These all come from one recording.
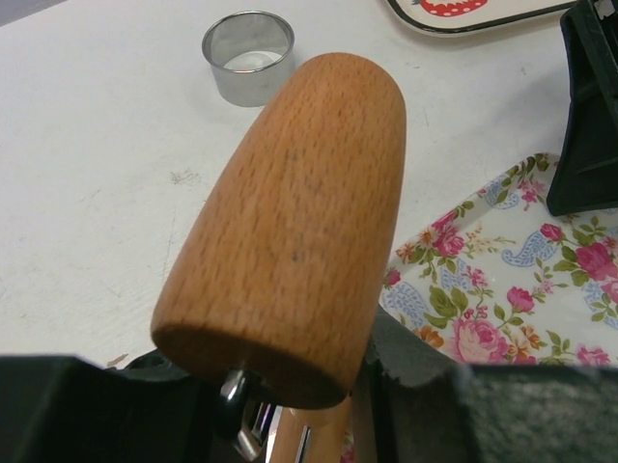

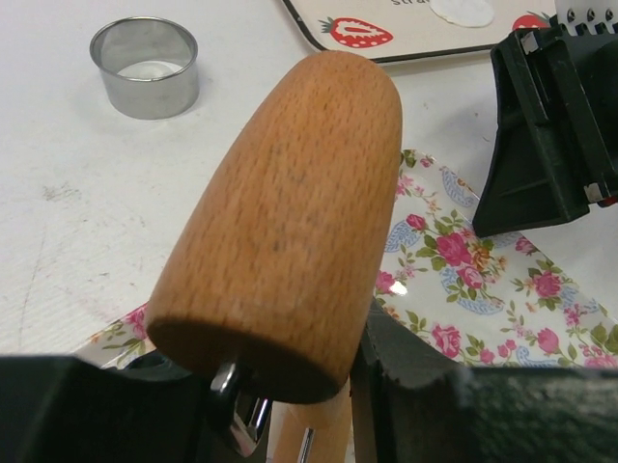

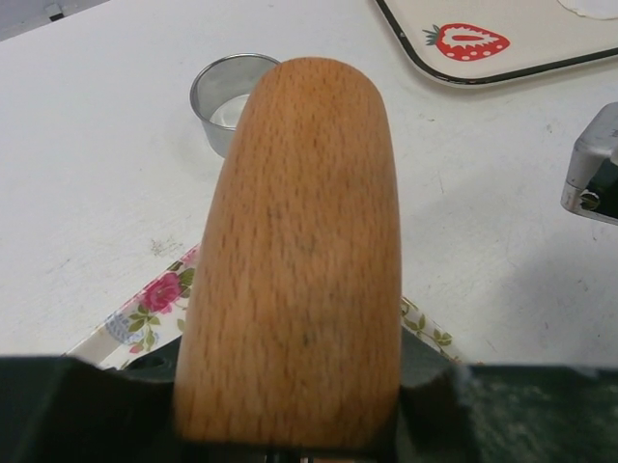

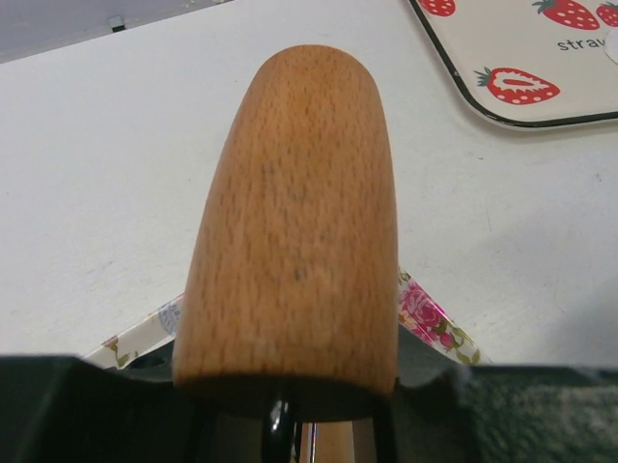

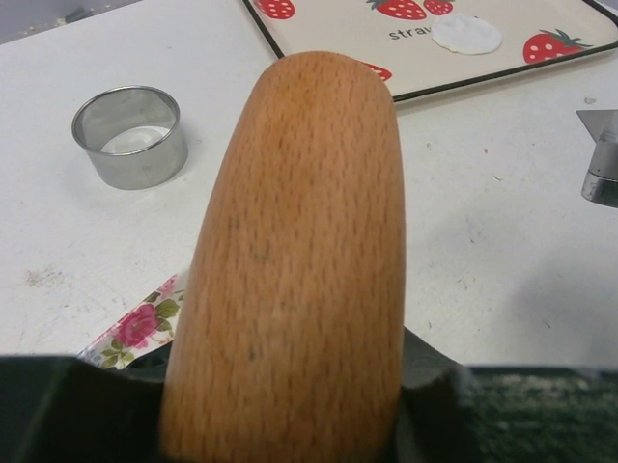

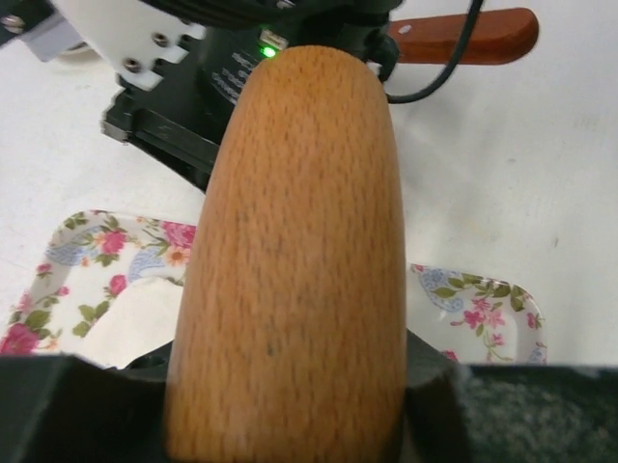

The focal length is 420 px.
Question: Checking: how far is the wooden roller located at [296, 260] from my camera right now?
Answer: about 6.3 centimetres

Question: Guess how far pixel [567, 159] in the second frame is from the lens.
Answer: about 21.1 centimetres

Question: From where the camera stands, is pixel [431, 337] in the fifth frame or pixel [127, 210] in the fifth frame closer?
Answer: pixel [431, 337] in the fifth frame

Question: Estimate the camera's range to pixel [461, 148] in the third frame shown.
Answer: about 29.3 centimetres

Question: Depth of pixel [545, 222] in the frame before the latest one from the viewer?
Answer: about 28.7 centimetres

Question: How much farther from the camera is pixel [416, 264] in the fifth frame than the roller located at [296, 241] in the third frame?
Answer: 20.4 centimetres

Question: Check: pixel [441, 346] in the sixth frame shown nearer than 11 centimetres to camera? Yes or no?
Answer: no

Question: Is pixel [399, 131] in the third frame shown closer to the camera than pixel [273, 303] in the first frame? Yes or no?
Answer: no

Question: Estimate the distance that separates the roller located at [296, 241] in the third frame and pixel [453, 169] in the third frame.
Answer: about 24.9 centimetres

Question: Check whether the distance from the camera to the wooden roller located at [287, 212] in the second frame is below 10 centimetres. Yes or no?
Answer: yes

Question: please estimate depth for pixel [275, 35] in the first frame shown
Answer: about 33.9 centimetres

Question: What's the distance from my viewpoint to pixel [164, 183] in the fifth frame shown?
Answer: about 30.1 centimetres

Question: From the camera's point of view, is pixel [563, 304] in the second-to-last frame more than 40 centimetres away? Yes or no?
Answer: no

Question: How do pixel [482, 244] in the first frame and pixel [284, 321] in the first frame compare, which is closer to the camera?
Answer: pixel [284, 321] in the first frame

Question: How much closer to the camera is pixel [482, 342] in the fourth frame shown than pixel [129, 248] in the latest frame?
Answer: 4.5 centimetres

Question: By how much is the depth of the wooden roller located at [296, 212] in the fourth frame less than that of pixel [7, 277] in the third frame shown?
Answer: 20.0 centimetres

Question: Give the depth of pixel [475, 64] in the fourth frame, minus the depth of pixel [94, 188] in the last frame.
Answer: 5.2 centimetres

